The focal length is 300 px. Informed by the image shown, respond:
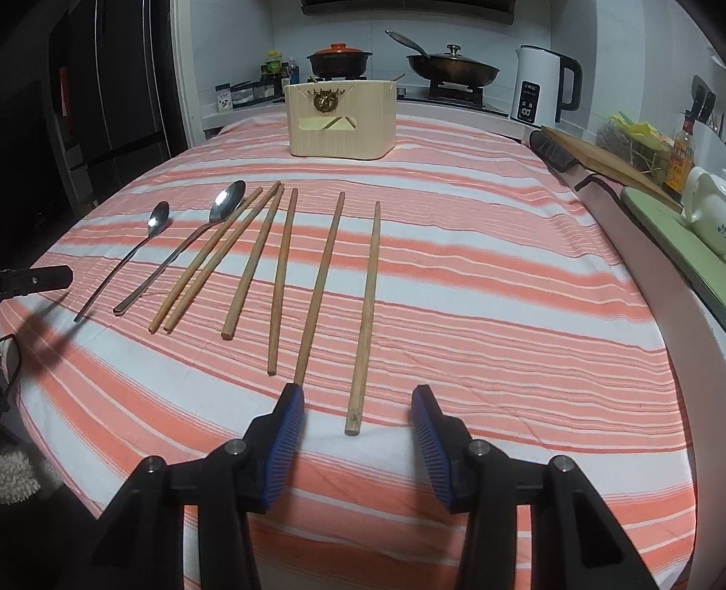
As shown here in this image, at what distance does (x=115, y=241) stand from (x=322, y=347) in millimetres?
328

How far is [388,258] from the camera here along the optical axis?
0.731ft

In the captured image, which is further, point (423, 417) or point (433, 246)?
point (433, 246)

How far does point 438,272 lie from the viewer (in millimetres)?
211

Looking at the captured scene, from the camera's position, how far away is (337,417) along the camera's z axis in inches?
5.11

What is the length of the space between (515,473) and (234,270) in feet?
0.717

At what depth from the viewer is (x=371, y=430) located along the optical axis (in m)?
0.123

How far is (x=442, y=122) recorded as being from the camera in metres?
0.659

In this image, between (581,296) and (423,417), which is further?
(581,296)

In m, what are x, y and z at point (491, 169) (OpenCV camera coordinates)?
(0.198, -0.195, 0.394)

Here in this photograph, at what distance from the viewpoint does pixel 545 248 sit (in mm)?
239

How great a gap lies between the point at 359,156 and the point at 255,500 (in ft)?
1.456

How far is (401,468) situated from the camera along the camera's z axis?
10.8 centimetres

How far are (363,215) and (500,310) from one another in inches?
6.15

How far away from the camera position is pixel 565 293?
0.635ft

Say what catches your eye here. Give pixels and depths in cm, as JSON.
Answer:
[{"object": "striped cloth", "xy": [506, 277], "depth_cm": 20.7}, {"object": "wooden holder", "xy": [340, 120], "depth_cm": 38.2}]

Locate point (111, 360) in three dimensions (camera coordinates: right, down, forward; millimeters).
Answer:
(-174, 42, 144)

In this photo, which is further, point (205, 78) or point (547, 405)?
point (205, 78)
